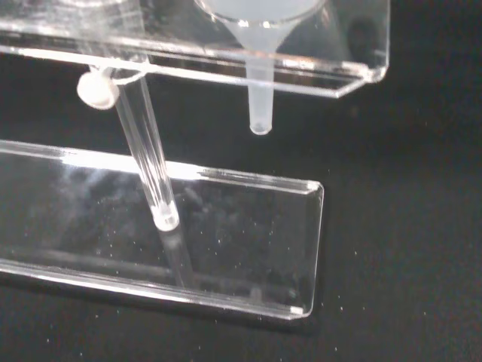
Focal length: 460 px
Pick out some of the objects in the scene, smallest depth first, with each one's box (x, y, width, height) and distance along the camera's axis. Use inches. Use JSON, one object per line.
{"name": "white plastic funnel", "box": [197, 0, 124, 135], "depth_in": 5.5}
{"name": "white round stopper", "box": [77, 72, 43, 38], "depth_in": 6.7}
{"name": "clear acrylic rack", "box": [0, 0, 389, 320], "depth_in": 12.0}

